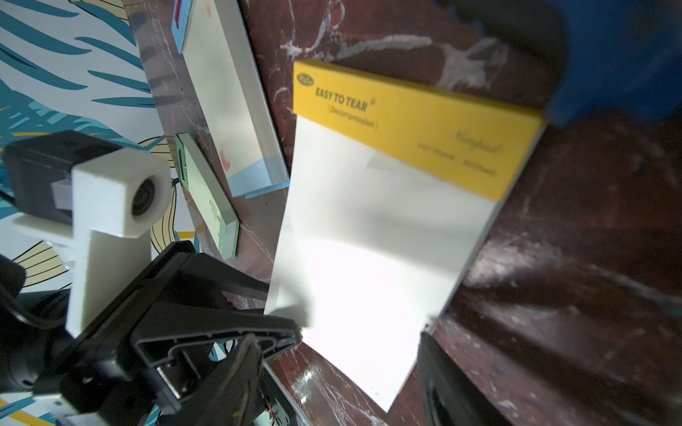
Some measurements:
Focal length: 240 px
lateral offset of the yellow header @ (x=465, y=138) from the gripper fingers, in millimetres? Just about 37mm to the right.
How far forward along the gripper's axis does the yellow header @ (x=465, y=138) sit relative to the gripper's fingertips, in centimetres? The yellow header @ (x=465, y=138) is 0.9cm ahead.
